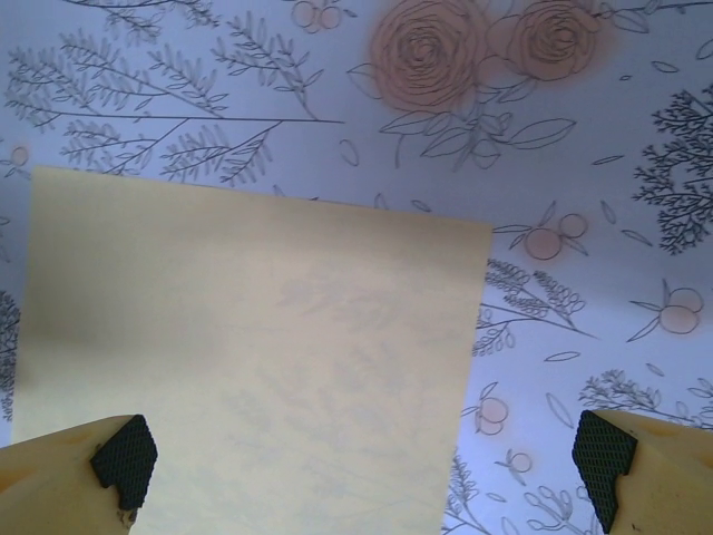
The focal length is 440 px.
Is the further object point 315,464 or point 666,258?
point 315,464

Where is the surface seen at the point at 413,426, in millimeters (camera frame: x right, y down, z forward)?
(20, 58, 159)

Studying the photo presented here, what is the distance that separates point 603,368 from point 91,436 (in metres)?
0.145

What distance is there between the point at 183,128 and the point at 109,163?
38 mm

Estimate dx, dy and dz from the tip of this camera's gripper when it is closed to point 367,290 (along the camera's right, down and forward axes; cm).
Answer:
(0.1, -2.7, 6.7)

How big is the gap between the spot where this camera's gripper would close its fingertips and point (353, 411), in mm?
73

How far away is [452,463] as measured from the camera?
0.156 m

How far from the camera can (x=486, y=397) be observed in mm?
153

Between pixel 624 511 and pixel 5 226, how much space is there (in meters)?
0.248

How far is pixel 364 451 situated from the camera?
16.4 cm

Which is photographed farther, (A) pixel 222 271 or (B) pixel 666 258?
(A) pixel 222 271

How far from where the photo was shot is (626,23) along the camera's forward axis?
137mm

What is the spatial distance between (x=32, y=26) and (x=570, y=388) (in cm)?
26.0

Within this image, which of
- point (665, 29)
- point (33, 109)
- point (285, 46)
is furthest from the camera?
point (33, 109)

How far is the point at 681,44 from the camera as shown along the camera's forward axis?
0.439 feet

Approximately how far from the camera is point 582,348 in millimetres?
145

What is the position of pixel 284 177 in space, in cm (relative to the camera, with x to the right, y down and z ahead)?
(-2.8, -3.4, 16.5)

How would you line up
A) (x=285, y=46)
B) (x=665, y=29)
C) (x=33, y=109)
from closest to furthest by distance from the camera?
1. (x=665, y=29)
2. (x=285, y=46)
3. (x=33, y=109)

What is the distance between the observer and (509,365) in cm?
15.0

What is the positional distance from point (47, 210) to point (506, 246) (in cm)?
19.3

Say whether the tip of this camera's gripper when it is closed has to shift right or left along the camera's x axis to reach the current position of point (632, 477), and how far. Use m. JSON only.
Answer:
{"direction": "right", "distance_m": 0.047}

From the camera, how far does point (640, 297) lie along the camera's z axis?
0.140 m

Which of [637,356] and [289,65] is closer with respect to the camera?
[637,356]

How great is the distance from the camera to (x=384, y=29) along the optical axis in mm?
153

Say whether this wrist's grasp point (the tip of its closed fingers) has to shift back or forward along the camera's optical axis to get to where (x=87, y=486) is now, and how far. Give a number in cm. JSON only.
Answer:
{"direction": "back", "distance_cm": 2.1}

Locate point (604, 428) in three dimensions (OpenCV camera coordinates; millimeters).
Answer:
(48, 31, 84)
